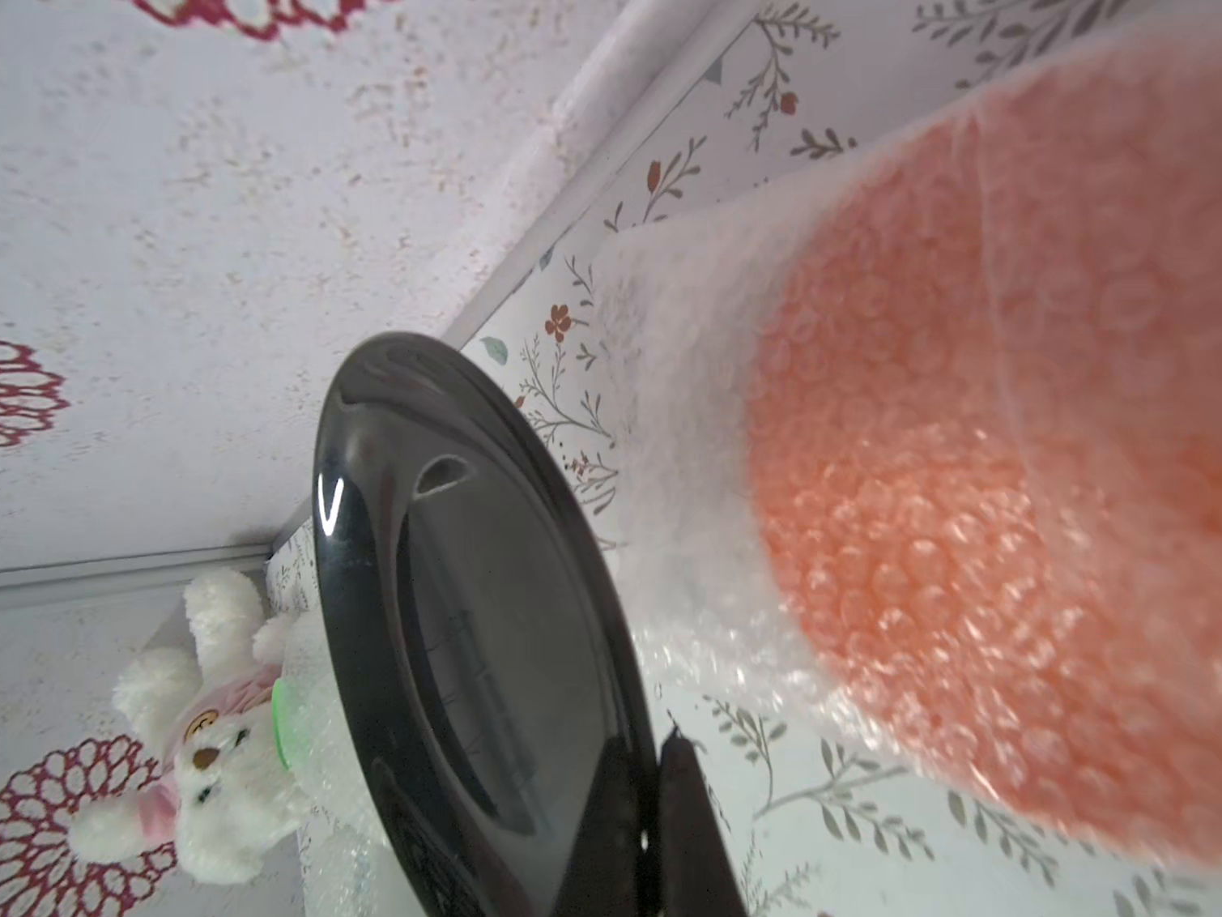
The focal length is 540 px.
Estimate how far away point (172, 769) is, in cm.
48.4
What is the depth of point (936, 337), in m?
0.12
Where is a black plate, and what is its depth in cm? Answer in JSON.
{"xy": [490, 690], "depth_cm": 14.1}
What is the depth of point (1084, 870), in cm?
13.6
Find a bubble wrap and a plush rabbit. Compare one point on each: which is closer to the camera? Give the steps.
Bubble wrap: at (1024, 390), depth ≈ 11.1 cm
Plush rabbit: at (226, 802), depth ≈ 44.3 cm
Comparison: 11.1 < 44.3
Closer: bubble wrap
